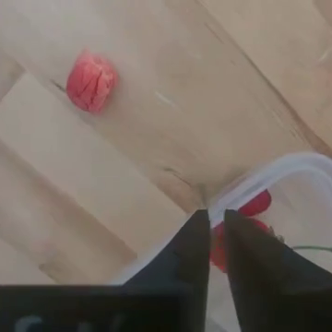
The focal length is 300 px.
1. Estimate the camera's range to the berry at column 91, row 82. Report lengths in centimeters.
about 15.0 cm
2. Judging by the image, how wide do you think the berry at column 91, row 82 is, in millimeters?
about 22 mm
